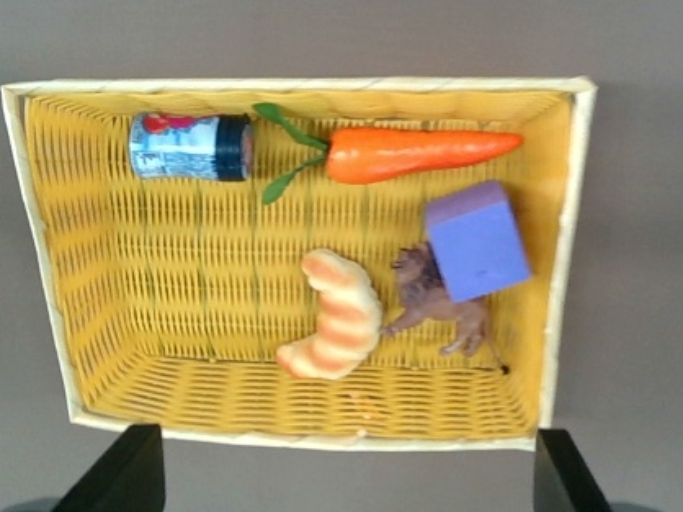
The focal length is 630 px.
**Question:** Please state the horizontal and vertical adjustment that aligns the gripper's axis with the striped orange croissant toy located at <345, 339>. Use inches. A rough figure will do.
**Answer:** 1 inch to the left / 3 inches down

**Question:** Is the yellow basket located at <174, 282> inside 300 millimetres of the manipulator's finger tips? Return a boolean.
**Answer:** False

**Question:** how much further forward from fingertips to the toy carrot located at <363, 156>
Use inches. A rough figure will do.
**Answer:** 12 inches

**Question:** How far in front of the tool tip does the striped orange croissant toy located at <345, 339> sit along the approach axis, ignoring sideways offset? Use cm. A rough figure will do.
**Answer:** 33 centimetres

